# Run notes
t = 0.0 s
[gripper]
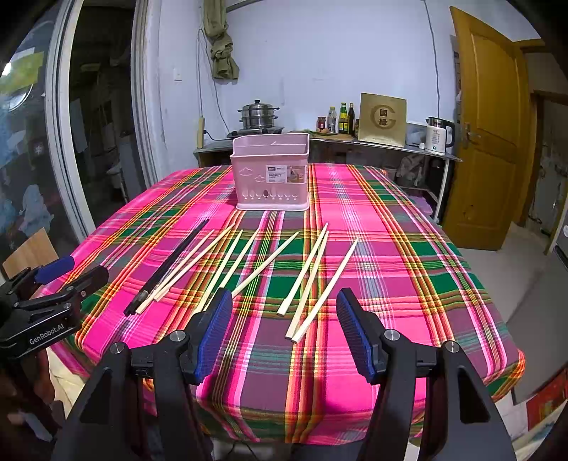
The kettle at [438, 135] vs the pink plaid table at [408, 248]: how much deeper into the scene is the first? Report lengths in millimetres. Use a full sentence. In this image, the kettle at [438, 135] is behind the pink plaid table at [408, 248] by roughly 678 millimeters.
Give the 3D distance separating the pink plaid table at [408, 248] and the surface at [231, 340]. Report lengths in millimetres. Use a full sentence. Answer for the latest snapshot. The vector from the pink plaid table at [408, 248] to the surface at [231, 340] has a length of 275 millimeters.
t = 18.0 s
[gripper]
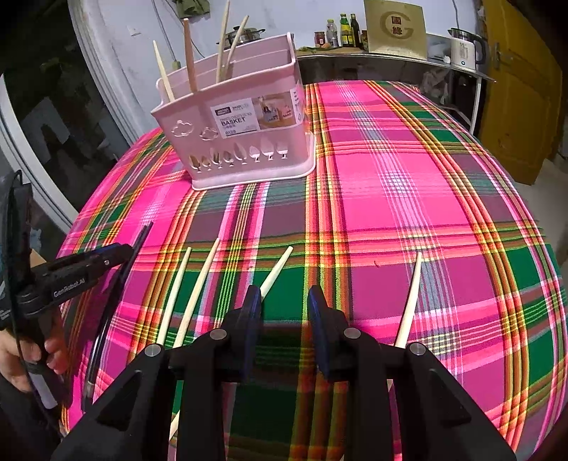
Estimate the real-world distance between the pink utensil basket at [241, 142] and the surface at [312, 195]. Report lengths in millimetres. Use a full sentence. As the crow flies, the pink utensil basket at [241, 142] to the surface at [312, 195] is 82 millimeters.
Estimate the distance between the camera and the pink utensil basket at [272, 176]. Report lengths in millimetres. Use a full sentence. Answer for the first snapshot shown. From the lens, the pink utensil basket at [272, 176] is about 389 millimeters away.
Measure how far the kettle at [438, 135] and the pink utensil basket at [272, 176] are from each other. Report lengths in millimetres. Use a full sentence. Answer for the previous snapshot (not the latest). A string stretched from the kettle at [438, 135] to the pink utensil basket at [272, 176] would measure 1249 millimeters.
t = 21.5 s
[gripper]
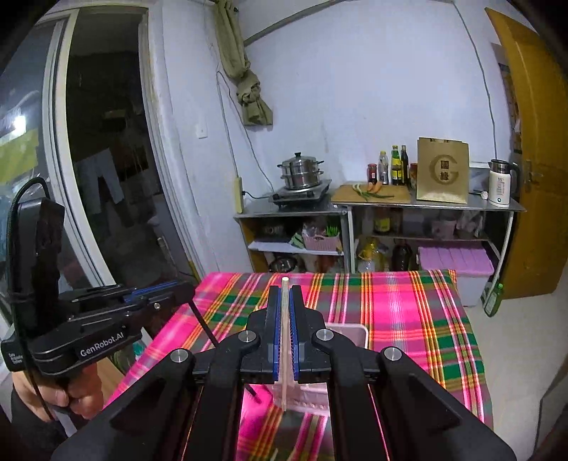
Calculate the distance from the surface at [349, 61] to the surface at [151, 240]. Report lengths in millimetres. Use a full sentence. The distance of the surface at [349, 61] from the surface at [151, 240] is about 3109 millimeters.
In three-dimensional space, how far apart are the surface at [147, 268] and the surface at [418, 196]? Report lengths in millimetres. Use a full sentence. The estimated distance from the surface at [418, 196] to the surface at [147, 268] is 2897 millimeters.
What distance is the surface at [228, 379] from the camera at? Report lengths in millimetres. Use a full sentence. Looking through the camera, the surface at [228, 379] is about 56 millimeters away.
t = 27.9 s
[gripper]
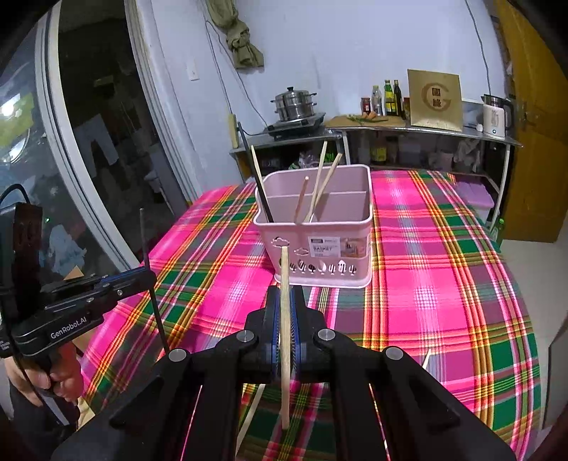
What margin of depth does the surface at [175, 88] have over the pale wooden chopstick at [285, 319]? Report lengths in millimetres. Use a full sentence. Taking the pale wooden chopstick at [285, 319] as the reference, the surface at [175, 88] is farther away by 795 millimeters.
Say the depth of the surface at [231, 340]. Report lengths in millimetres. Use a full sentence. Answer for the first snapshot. The camera sees the surface at [231, 340] at a depth of 189 millimeters.
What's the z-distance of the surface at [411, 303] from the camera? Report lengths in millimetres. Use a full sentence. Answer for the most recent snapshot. The scene depth at the surface at [411, 303] is 238 millimeters.
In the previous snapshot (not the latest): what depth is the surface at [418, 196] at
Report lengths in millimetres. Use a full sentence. In camera coordinates, the surface at [418, 196] has a depth of 963 millimeters.
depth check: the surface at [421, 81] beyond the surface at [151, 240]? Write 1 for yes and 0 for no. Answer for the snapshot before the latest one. 0
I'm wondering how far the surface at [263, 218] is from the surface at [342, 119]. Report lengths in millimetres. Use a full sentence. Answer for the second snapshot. The segment joining the surface at [342, 119] and the surface at [263, 218] has a length of 206 millimeters.
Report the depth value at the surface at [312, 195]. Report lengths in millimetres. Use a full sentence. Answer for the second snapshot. Relative to the camera, the surface at [312, 195] sits at a depth of 188 millimeters.
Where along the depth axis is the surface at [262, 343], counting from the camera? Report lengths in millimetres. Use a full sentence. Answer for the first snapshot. The camera sees the surface at [262, 343] at a depth of 187 millimeters.
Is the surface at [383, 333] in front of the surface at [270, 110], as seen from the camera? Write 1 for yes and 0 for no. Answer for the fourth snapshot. 1
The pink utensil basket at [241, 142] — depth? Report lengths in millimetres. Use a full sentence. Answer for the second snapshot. The depth of the pink utensil basket at [241, 142] is 188 millimeters.
